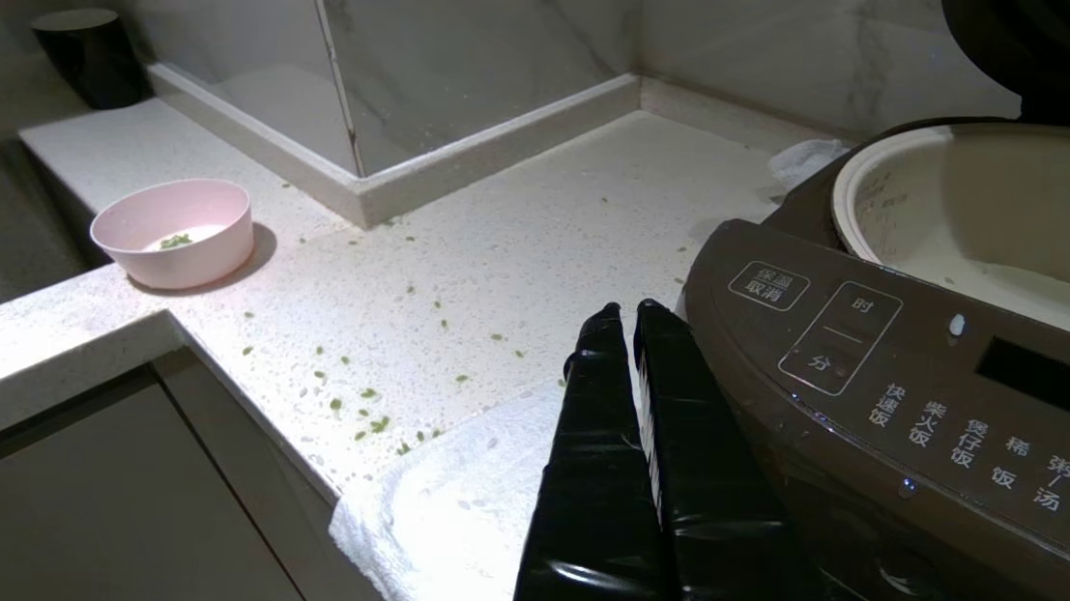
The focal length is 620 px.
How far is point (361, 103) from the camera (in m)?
0.532
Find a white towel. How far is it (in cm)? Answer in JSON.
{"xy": [429, 523], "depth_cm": 34.6}
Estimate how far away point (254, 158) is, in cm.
68.4
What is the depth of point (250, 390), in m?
0.431
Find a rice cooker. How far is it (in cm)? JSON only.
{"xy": [945, 320], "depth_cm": 17.6}
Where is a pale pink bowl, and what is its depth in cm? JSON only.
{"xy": [197, 209], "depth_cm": 56.5}
